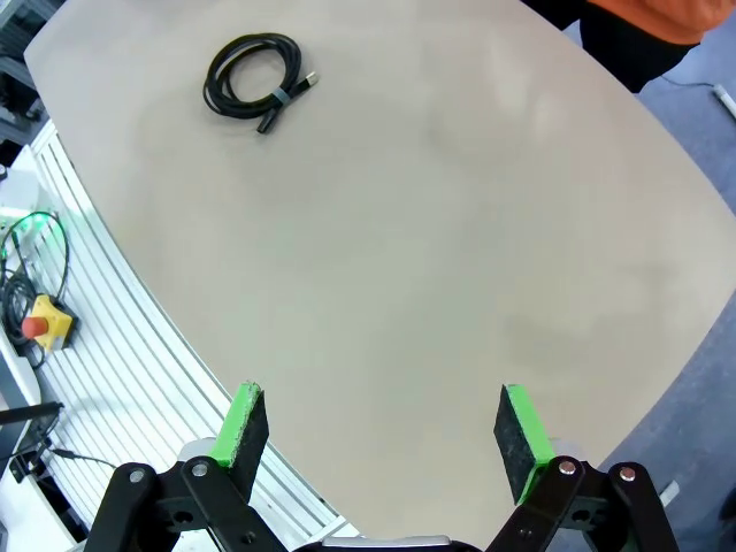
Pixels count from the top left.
Prompt: how far is the spot at (58,286) from the yellow emergency-stop box near (40,326) in real life
Measure in cm. Tell me briefly.
Response: Approximately 12 centimeters.

Prompt: how far is the spot at (181,191) from the spot at (365,533) in real life
Measure in cm. Tell me briefly.
Response: Approximately 46 centimeters.

Prompt: how far is the spot at (81,69) from the spot at (490,426) in real life
Measure in cm. Tell me briefly.
Response: Approximately 81 centimeters.

Prompt: how far is the spot at (313,459) from the spot at (680,175) in real life
Measure in cm. Tell me briefly.
Response: Approximately 55 centimeters.

